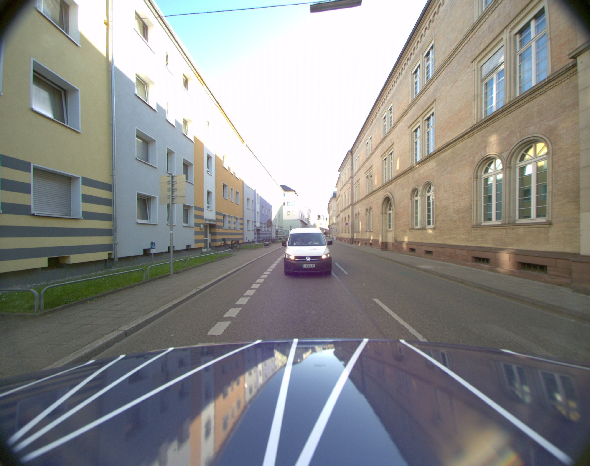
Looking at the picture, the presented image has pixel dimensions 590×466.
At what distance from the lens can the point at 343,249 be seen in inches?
883

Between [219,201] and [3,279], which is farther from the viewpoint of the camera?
[219,201]

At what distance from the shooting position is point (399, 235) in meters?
15.9

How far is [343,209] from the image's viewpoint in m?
39.4

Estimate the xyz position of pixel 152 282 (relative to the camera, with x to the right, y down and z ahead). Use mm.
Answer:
(-4634, 1523, 6680)

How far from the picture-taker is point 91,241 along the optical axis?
7.05m

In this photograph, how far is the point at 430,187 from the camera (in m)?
12.2

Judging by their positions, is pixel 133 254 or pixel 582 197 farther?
pixel 133 254

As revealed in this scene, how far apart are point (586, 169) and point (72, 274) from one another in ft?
47.2

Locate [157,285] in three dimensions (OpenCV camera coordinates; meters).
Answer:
(-4.33, 1.56, 6.46)

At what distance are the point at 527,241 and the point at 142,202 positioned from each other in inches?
605

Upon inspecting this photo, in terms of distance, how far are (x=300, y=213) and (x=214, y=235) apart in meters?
54.0

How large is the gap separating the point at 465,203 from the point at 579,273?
4.86 metres

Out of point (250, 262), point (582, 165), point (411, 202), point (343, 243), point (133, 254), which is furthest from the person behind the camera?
point (343, 243)

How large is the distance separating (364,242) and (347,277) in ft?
60.1

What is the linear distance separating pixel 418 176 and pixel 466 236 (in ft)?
17.7

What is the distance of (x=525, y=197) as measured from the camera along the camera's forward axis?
713 cm

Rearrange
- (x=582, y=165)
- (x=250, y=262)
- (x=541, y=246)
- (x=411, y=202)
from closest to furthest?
(x=582, y=165) < (x=541, y=246) < (x=250, y=262) < (x=411, y=202)

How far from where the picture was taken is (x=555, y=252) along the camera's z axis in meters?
5.84

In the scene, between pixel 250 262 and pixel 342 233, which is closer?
pixel 250 262

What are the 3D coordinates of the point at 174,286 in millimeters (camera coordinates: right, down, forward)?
(-3711, 1567, 6333)

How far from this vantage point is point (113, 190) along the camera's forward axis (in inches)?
307

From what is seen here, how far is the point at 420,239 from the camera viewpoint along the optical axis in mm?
12877
